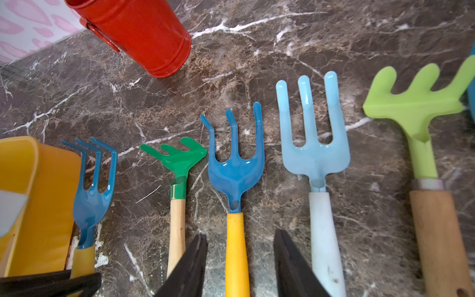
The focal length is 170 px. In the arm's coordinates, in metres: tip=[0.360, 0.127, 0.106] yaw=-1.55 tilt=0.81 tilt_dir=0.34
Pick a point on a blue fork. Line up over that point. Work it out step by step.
Blue fork: at (235, 175)
Going straight down, the gripper lands at: (267, 225)
Gap right in the image ≈ -0.032 m
Gap up in the image ≈ 0.050 m
Image right, in the arm's axes = (cos(yaw), sin(yaw)) = (cos(-1.55), sin(-1.55)) = (0.021, -1.000)
Image up, in the arm's axes = (-sin(yaw), cos(yaw)) = (1.000, 0.021)
Move = gap right × image right + gap up × image up = -0.032 × (0.021, -1.000) + 0.050 × (1.000, 0.021) = (0.049, 0.033) m
New position = tip + move = (0.360, 0.127) + (0.049, 0.033) = (0.409, 0.160) m
Length of the move = √(0.049² + 0.033²) = 0.059 m
Lined up already (within 0.02 m)? 0.059 ≥ 0.02, so no
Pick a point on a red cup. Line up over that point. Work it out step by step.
Red cup: at (139, 26)
Going straight down, the gripper lands at: (267, 225)
Gap right in the image ≈ -0.131 m
Gap up in the image ≈ 0.213 m
Image right, in the arm's axes = (cos(yaw), sin(yaw)) = (cos(-1.55), sin(-1.55)) = (0.021, -1.000)
Image up, in the arm's axes = (-sin(yaw), cos(yaw)) = (1.000, 0.021)
Move = gap right × image right + gap up × image up = -0.131 × (0.021, -1.000) + 0.213 × (1.000, 0.021) = (0.210, 0.135) m
New position = tip + move = (0.360, 0.127) + (0.210, 0.135) = (0.570, 0.262) m
Length of the move = √(0.210² + 0.135²) = 0.250 m
Lined up already (within 0.02 m)? 0.250 ≥ 0.02, so no
